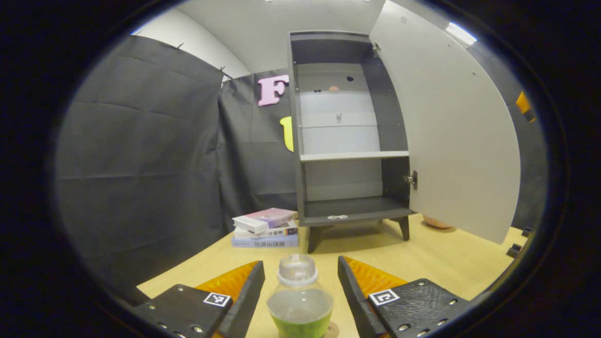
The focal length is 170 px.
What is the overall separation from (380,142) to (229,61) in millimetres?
2676

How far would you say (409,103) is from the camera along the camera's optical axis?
397 mm

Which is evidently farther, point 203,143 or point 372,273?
point 203,143

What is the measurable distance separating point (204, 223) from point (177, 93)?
3.337 ft

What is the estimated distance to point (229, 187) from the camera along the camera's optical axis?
43.76 inches

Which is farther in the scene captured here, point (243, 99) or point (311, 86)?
point (243, 99)

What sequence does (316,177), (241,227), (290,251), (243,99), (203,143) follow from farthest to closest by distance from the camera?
(243,99) → (203,143) → (316,177) → (241,227) → (290,251)

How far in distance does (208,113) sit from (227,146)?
0.36m

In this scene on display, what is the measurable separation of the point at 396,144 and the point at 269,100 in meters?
1.05

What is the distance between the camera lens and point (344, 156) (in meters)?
0.46

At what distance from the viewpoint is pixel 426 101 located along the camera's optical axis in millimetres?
314

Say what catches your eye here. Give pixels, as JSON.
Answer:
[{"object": "bottle", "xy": [299, 302]}, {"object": "coaster", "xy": [332, 332]}]

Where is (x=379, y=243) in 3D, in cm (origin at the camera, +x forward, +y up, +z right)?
(48.5, -30.1, 28.5)

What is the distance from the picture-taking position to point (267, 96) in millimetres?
1225

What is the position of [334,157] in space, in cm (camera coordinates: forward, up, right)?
(46.1, 3.9, 9.8)

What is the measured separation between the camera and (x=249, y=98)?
1221 mm

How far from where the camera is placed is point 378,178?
0.73 m

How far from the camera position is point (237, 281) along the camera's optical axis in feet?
0.32
